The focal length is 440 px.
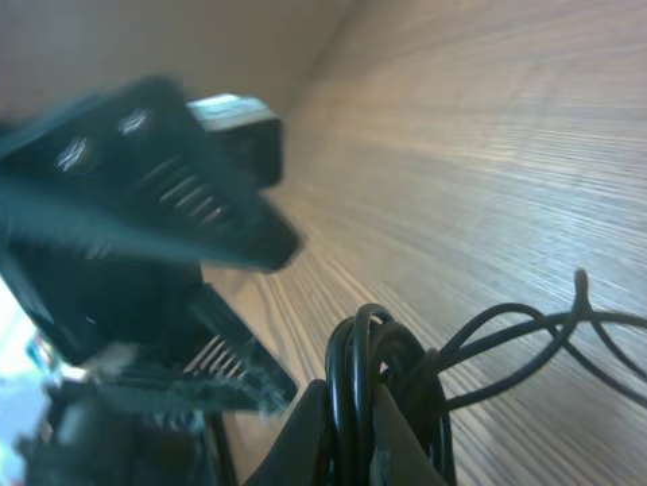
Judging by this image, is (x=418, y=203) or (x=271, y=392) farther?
(x=418, y=203)

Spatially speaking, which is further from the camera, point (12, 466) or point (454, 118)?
point (454, 118)

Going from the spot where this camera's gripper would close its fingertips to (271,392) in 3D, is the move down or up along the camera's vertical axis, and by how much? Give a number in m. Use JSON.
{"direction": "down", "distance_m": 0.027}

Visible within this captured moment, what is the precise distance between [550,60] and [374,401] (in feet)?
1.15

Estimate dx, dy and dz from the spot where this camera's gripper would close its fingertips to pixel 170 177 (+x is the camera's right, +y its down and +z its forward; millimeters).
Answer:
(-48, -53, 30)

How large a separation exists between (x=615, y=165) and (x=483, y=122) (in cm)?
13.7

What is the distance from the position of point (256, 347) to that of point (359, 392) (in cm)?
11.7

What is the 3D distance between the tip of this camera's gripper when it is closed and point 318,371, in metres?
0.30

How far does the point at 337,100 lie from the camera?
0.68m

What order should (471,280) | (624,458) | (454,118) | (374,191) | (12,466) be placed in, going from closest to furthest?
1. (624,458)
2. (471,280)
3. (12,466)
4. (454,118)
5. (374,191)

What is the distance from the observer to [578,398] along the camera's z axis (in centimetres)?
20.5

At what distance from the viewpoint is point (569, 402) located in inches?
8.17

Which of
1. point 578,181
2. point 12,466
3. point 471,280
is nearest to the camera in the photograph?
point 578,181

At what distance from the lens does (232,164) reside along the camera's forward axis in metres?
0.13

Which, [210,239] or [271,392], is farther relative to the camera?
[271,392]

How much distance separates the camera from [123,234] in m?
0.11

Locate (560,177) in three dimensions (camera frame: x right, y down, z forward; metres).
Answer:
(0.155, -0.043, 0.275)

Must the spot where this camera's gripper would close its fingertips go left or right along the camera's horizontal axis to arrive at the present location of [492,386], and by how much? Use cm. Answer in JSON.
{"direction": "right", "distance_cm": 9.1}

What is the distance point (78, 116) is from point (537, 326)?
0.24 metres

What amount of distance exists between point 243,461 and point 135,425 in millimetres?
104

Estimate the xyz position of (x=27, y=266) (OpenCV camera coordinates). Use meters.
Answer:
(-0.091, 0.007, 0.140)

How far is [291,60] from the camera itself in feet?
2.86

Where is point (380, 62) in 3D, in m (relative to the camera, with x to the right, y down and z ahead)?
(0.082, -0.255, 0.613)

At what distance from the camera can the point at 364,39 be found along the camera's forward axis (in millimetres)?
714

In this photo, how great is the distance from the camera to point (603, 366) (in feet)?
0.66

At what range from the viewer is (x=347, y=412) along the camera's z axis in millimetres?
82

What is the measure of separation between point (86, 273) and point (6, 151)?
0.196 ft
